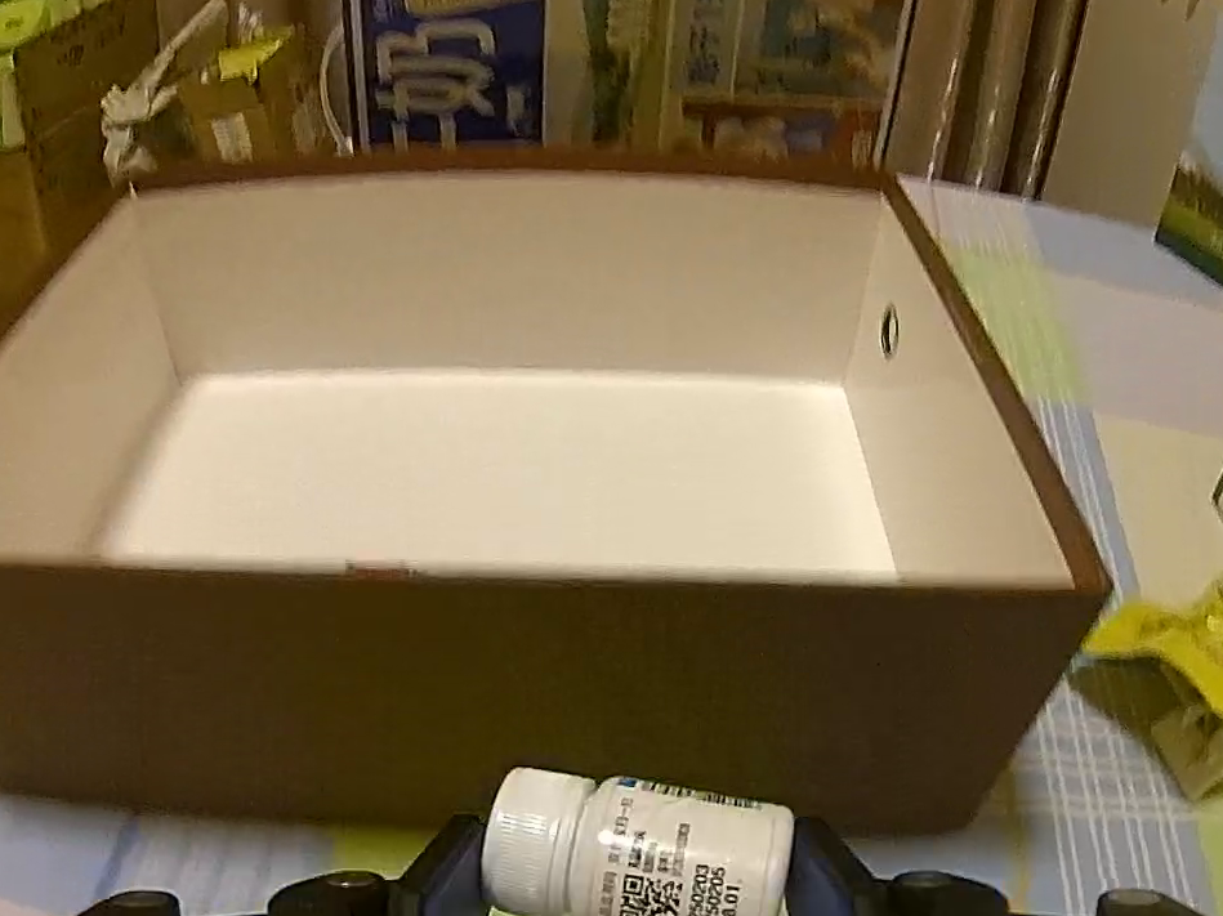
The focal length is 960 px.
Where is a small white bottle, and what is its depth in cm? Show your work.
Location: (647, 865)
Opposite edges: (486, 833), (783, 891)
Apparent size = sqrt((783 - 486)^2 + (891 - 833)^2) = 303 px
True size: about 4.4 cm
Distance from the camera = focal length * true size / apparent size = 960 * 4.4 / 303 = 13.9 cm
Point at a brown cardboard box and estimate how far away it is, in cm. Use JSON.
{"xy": [697, 486], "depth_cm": 40.9}
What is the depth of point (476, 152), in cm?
37.0
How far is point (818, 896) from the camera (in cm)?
12.4
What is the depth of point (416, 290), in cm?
41.6
